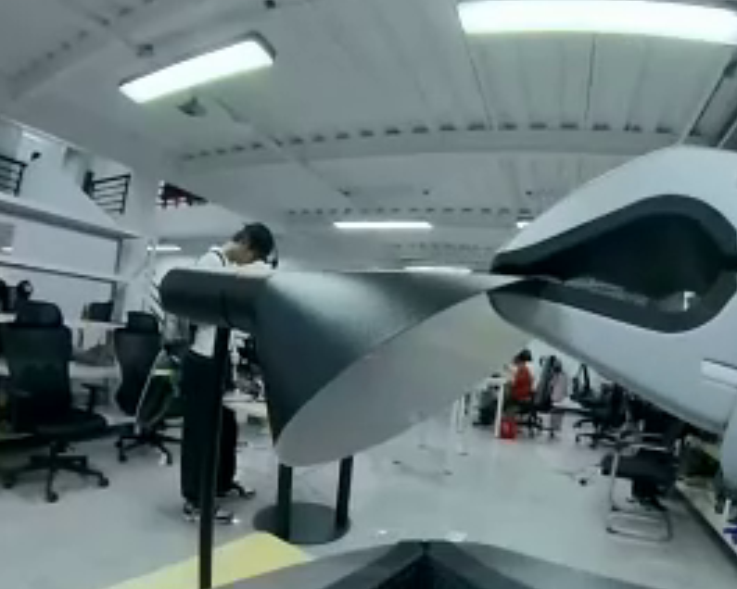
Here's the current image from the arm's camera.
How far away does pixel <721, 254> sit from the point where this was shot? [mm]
107 mm

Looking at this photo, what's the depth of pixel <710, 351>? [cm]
9.9 cm

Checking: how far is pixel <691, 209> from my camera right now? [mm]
113 mm

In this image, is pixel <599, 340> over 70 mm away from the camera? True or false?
true

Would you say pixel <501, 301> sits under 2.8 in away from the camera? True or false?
false

